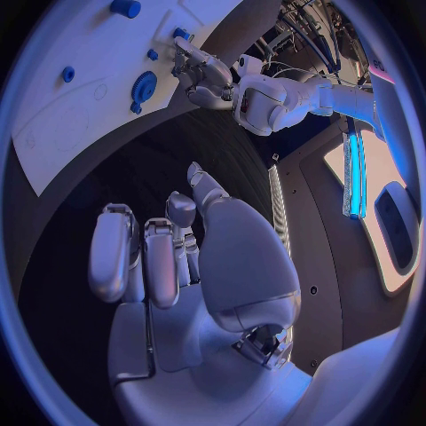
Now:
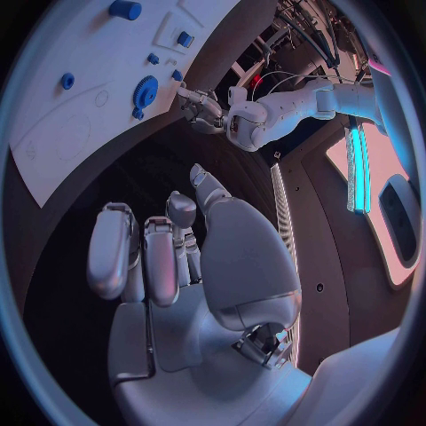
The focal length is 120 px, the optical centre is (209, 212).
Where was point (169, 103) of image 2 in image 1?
[168, 99]
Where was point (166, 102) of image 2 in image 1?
[164, 98]
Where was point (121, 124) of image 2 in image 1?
[119, 118]
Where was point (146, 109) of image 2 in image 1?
[145, 104]
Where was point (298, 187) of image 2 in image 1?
[295, 190]
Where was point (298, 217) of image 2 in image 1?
[294, 220]
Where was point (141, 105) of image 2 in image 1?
[139, 99]
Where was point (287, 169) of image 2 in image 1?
[284, 171]
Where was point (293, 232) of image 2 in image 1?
[288, 235]
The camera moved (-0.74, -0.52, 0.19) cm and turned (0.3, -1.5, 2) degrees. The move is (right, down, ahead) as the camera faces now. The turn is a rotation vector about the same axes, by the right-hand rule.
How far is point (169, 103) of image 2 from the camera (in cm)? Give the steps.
Match in image 1: (168, 99)
Lens distortion: too large to triangulate
Estimated depth ≈ 30.5 cm
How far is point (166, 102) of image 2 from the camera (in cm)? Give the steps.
Match in image 1: (164, 98)
Lens distortion: too large to triangulate
Estimated depth ≈ 28.5 cm
